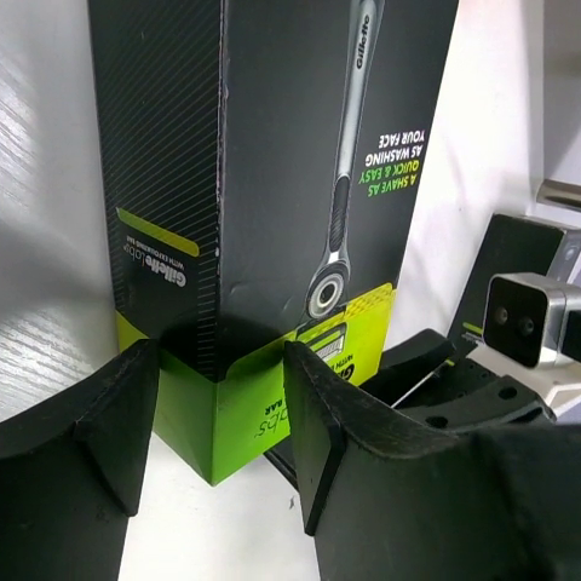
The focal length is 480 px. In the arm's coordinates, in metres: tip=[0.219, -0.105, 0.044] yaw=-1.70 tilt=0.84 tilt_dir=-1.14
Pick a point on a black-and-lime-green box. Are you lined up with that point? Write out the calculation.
Black-and-lime-green box: pixel (266, 124)
Spot straight below the gripper: (220, 348)
Offset right in the picture ~ -0.002 m
Offset up in the picture ~ 0.069 m
Picture right, in the arm's axes = (cos(yaw), sin(yaw)) = (cos(-1.70), sin(-1.70)) = (-0.129, -0.992)
Picture up, in the arm's axes = (-sin(yaw), cos(yaw)) = (0.992, -0.129)
Move = offset right * picture right + offset up * picture up = -0.002 * (-0.129, -0.992) + 0.069 * (0.992, -0.129) = (0.069, -0.007) m
New position = tip + move = (0.219, -0.105) + (0.069, -0.007) = (0.288, -0.112) m
Length of the move = sqrt(0.069**2 + (-0.007)**2) = 0.069 m
Lined up (within 0.02 m)? 0.069 >= 0.02, so no
